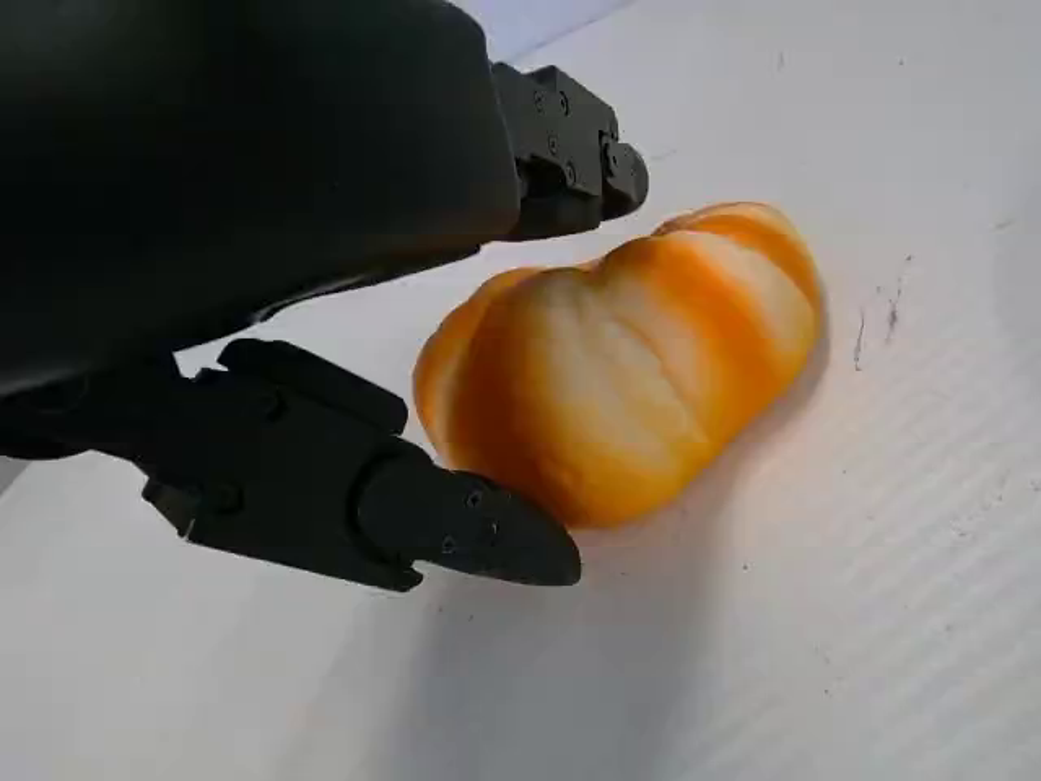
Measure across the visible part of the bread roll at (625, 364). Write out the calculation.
Real size ≈ 5.8 cm
Edges: (592, 261), (669, 501)
Apparent size = √((669 - 592)² + (501 - 261)²) = 252 px
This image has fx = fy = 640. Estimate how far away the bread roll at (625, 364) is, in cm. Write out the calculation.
Distance = focal length · real size / apparent size = 640 · 5.8 / 252 = 14.7 cm
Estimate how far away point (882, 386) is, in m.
0.150
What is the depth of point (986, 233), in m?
0.164
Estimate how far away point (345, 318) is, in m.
0.345
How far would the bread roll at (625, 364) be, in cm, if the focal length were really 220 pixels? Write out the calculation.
Distance = focal length · real size / apparent size = 220 · 5.8 / 252 = 5.1 cm
